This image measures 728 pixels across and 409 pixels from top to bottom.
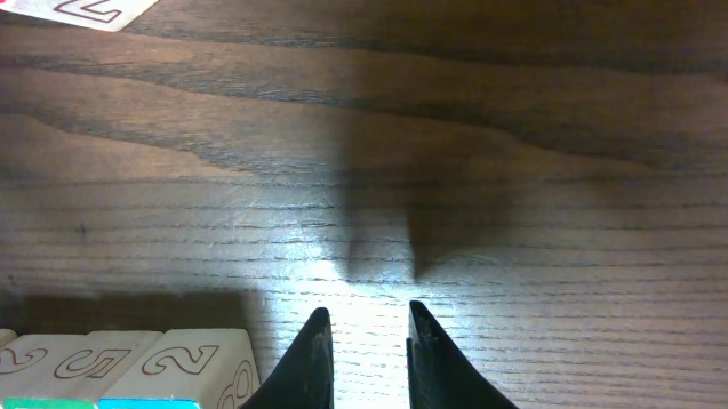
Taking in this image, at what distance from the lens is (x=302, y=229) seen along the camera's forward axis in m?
0.108

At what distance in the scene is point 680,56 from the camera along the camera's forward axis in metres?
0.085

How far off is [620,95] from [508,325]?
0.068 m

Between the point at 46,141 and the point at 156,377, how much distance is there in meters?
0.078

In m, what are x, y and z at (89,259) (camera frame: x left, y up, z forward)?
(0.091, -0.018, 0.121)

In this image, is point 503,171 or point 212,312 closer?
point 503,171

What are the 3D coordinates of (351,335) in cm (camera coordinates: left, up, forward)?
(0.4, -4.1, 11.6)

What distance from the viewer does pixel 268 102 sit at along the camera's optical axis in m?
0.099

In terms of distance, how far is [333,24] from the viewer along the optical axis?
0.092m

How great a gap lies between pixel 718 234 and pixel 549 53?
0.064 m

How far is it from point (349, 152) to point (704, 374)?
0.118 metres

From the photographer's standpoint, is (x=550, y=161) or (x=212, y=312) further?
(x=212, y=312)

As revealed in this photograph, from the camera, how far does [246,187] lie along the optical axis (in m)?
0.107

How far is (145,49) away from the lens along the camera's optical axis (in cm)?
9.9

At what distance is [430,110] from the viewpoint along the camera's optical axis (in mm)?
95

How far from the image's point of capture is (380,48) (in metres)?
0.092

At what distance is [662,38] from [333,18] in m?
0.076

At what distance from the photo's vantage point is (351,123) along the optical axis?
9.8 centimetres

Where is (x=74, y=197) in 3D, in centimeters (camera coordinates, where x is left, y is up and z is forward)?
(9.1, 0.2, 11.5)

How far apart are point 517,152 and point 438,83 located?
2.7 cm

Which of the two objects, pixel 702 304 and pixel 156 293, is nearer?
pixel 702 304
